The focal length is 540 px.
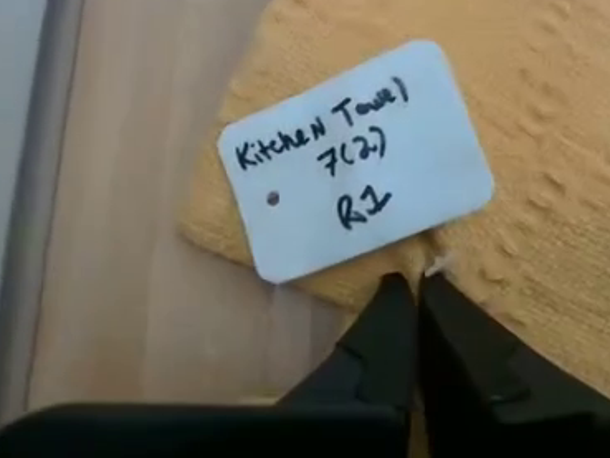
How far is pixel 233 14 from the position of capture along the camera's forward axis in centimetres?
13.3

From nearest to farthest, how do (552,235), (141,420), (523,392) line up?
(141,420) → (523,392) → (552,235)

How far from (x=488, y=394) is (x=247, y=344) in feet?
0.22

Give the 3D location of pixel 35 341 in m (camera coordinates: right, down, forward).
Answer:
(-0.059, 0.025, 0.126)

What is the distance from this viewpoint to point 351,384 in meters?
0.06

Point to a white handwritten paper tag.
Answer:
[356,161]

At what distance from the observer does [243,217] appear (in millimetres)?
115

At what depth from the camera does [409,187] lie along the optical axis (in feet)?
0.34

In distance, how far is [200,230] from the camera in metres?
0.12

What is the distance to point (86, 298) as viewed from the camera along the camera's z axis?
126 mm

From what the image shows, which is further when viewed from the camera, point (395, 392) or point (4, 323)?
point (4, 323)

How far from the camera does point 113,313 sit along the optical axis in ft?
0.41

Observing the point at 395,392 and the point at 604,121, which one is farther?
the point at 604,121

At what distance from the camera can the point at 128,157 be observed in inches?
5.23

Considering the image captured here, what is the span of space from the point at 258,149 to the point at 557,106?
6.3 cm

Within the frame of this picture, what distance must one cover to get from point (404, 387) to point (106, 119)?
10.5 cm

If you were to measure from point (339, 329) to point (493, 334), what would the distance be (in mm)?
43

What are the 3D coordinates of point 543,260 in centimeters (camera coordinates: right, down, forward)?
(4.7, 0.6, 10.1)
